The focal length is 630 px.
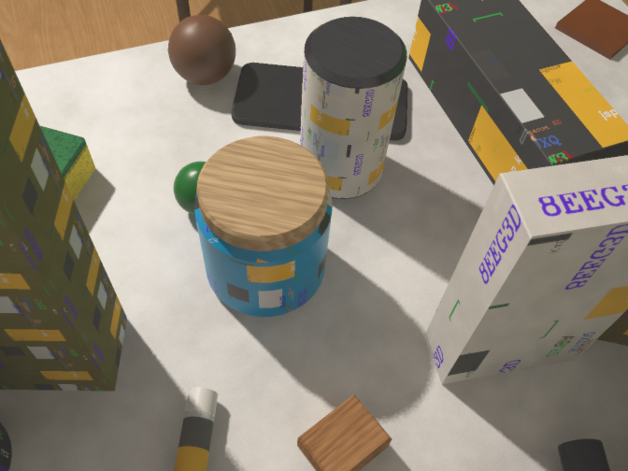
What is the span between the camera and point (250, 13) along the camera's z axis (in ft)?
6.526

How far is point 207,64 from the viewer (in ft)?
1.674

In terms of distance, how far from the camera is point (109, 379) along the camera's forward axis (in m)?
0.383

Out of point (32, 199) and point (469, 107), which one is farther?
point (469, 107)

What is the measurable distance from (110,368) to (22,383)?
55 millimetres

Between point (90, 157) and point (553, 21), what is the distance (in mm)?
449

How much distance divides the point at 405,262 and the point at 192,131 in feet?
0.674

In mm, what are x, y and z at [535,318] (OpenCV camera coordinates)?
(119, 44, 343)

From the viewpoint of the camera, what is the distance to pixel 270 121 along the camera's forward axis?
0.518 m

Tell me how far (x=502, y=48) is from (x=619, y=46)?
17.4 cm

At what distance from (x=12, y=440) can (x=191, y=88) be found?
1.023 feet

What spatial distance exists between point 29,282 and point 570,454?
307 mm

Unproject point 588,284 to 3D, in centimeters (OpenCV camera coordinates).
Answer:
(13.7, 2.4, 31.9)

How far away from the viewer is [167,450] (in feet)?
1.239

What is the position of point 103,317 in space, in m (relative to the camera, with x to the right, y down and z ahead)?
(-0.123, 0.048, 0.367)

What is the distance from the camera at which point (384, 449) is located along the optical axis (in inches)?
14.99

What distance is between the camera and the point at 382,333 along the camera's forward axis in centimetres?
42.7

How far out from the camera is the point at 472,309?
1.113 ft

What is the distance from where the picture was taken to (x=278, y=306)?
0.414 meters
